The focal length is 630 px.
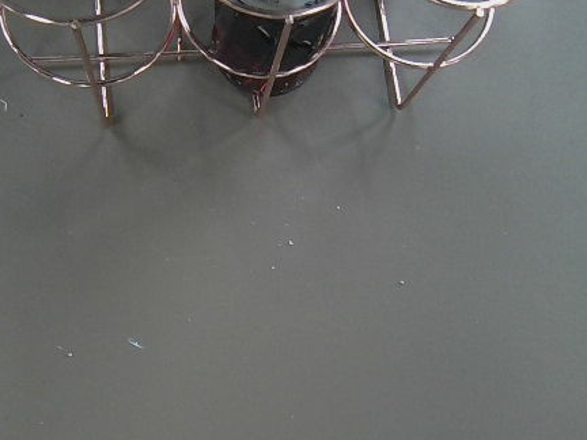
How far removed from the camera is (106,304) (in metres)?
0.35

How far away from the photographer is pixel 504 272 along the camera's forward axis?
1.279 feet

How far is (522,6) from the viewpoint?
435mm

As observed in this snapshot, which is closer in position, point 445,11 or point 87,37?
point 87,37

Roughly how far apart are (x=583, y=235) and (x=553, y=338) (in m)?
0.07

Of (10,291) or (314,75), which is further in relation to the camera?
(314,75)

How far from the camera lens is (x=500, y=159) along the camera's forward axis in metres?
0.41

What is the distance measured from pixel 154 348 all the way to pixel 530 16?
0.33 m

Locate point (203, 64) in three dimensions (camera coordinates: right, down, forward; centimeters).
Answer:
(-5.5, -9.5, 38.9)

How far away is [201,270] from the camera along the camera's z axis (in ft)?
1.18

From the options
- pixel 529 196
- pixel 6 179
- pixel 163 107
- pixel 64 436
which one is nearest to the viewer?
pixel 64 436

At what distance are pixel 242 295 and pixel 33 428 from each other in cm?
13.2

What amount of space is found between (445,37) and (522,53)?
5.4cm

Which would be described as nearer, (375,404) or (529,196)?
(375,404)

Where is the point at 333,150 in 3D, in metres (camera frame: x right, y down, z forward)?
(0.024, -0.043, 0.390)

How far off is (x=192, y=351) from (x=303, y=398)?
6.8 cm

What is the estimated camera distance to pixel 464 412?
14.41 inches

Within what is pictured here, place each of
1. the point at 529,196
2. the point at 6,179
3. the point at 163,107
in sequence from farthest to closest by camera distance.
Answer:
the point at 529,196
the point at 163,107
the point at 6,179

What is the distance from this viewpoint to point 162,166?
37.0 cm

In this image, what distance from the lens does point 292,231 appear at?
37.4 cm

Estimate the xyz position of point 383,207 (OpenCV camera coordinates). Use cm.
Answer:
(5.5, -0.8, 38.7)

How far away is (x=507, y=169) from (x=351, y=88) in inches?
4.37

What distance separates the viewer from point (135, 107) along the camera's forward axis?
375 mm
